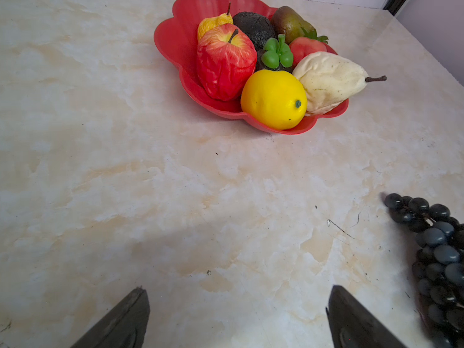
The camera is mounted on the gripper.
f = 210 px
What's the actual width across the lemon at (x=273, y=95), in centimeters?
I'd estimate 7.0 cm.
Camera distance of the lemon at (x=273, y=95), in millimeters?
The camera is 212 mm from the lemon at (x=273, y=95).
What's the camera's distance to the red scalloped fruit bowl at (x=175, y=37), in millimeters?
It's 257 mm away.
